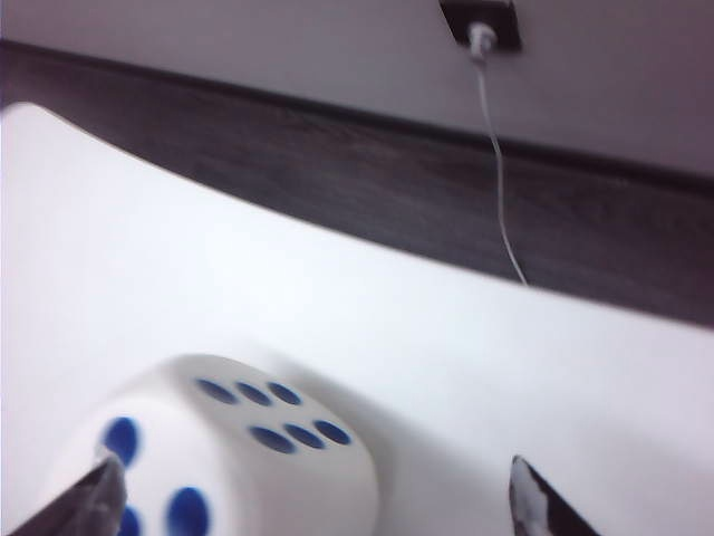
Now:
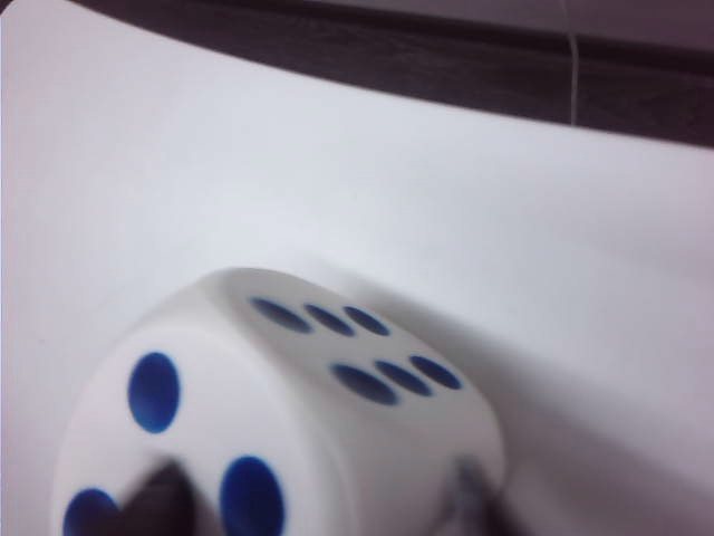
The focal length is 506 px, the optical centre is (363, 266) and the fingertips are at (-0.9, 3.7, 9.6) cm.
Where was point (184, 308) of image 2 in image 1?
[145, 386]
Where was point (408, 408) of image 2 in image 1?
[305, 456]
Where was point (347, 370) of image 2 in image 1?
[261, 430]
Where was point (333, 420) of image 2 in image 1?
[250, 463]
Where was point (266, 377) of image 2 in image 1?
[200, 435]
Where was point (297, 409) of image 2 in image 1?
[222, 457]
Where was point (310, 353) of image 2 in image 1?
[234, 418]
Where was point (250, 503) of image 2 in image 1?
[186, 516]
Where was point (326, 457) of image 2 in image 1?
[241, 488]
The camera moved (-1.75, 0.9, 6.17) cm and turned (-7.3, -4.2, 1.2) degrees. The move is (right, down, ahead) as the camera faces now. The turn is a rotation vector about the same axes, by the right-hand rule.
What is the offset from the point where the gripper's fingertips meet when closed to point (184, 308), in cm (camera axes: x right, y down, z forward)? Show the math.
Match in image 1: (145, 386)
Lens distortion: small, but the point shifts too little to triangulate reliably
Estimated depth ~ 10.7 cm
Right of the camera = (x - centre x) * depth / focal length = (184 - 363) * 10.7 / 506 = -3.8 cm
Down from the camera = (y - centre y) * depth / focal length = (308 - 266) * 10.7 / 506 = 0.9 cm
Offset = (right, down, depth) - fingertips = (-3.8, 0.9, 10.7) - (-0.9, 3.7, 9.6) = (-2.9, -2.8, 1.1) cm
Between the fingers? no
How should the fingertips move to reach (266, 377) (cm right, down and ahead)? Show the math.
Match in image 1: (200, 435)
Lens distortion: small, but the point shifts too little to triangulate reliably
Estimated depth ~ 9.1 cm
Right of the camera = (x - centre x) * depth / focal length = (266 - 363) * 9.1 / 506 = -1.7 cm
Down from the camera = (y - centre y) * depth / focal length = (377 - 266) * 9.1 / 506 = 2.0 cm
Offset = (right, down, depth) - fingertips = (-1.7, 2.0, 9.1) - (-0.9, 3.7, 9.6) = (-0.8, -1.7, -0.5) cm
Between the fingers? maybe
